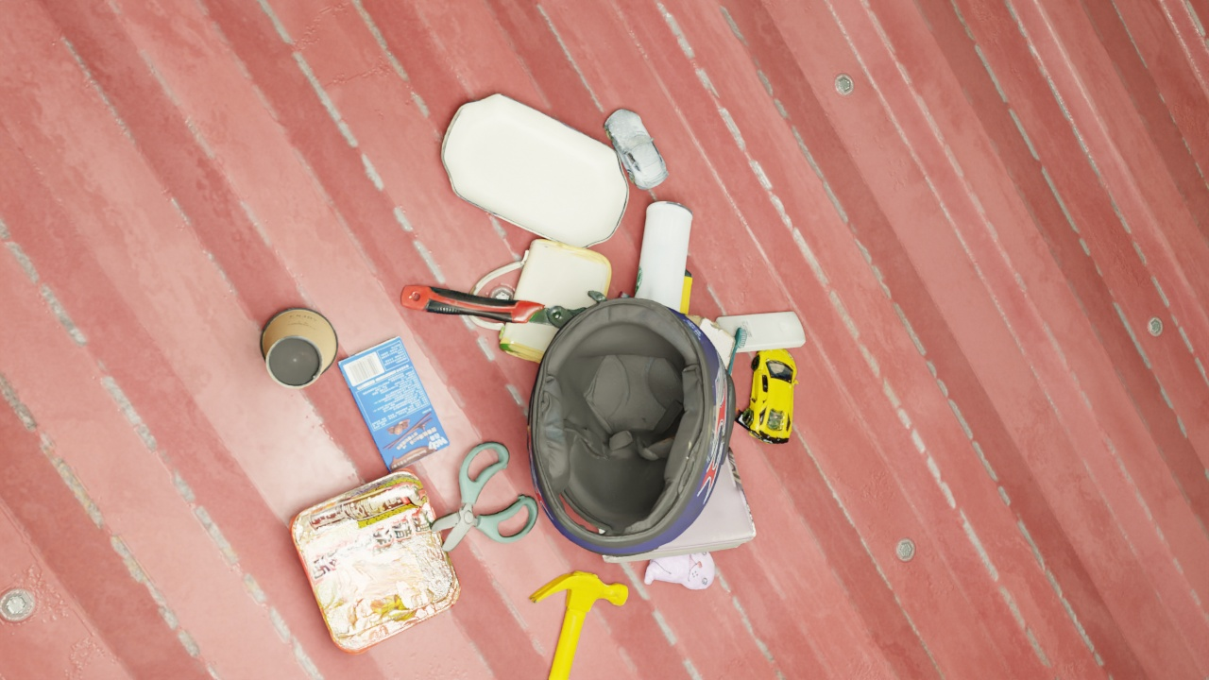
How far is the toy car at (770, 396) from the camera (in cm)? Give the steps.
Edge pixels: (776, 349), (765, 442)
Physical size across the line of sight ≈ 13.8 cm
Size in pixels = √((776 - 765)² + (442 - 349)²) = 94 px
Focal length ≈ 870 px
Depth = focal length × physical size / size in pixels = 870 × 13.8 / 94 = 127.7 cm
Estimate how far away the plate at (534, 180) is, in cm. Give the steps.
Edge pixels: (446, 128), (623, 216)
Physical size across the line of sight ≈ 27.1 cm
Size in pixels = √((623 - 446)² + (216 - 128)²) = 198 px
Depth = focal length × physical size / size in pixels = 870 × 27.1 / 198 = 119.1 cm
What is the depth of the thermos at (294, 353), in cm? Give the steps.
Edge pixels: (298, 307), (298, 388)
Physical size across the line of sight ≈ 9.6 cm
Size in pixels = 388 - 307 = 81 px
Depth = focal length × physical size / size in pixels = 870 × 9.6 / 81 = 103.1 cm
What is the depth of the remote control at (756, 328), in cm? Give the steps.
Edge pixels: (720, 328), (801, 322)
Physical size across the line of sight ≈ 12.0 cm
Size in pixels = √((801 - 720)² + (328 - 322)²) = 81 px
Depth = focal length × physical size / size in pixels = 870 × 12.0 / 81 = 128.9 cm
